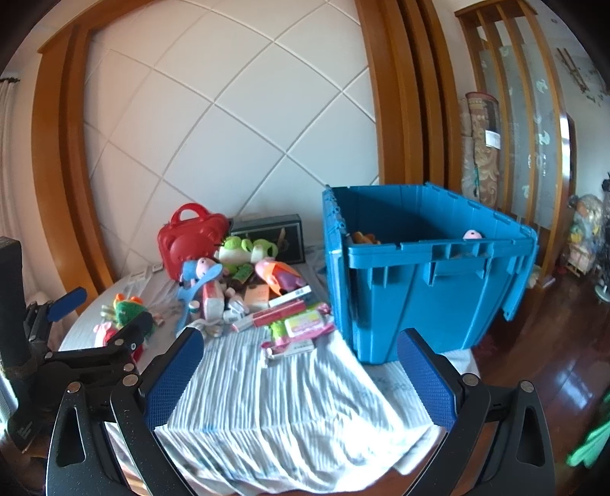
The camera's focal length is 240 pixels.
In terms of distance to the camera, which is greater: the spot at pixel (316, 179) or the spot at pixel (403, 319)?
The spot at pixel (316, 179) lies farther out.
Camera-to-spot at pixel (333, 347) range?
Roughly 51.9 cm.
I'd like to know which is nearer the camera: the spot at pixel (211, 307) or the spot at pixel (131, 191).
Looks like the spot at pixel (211, 307).
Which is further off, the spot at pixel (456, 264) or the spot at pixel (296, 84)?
The spot at pixel (296, 84) is farther.
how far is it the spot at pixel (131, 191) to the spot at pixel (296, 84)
approx 93.8 cm
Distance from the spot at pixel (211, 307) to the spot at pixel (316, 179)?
My estimate is 74.5 cm.
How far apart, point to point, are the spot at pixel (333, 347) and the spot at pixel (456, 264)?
Best guess: 33.1 cm.
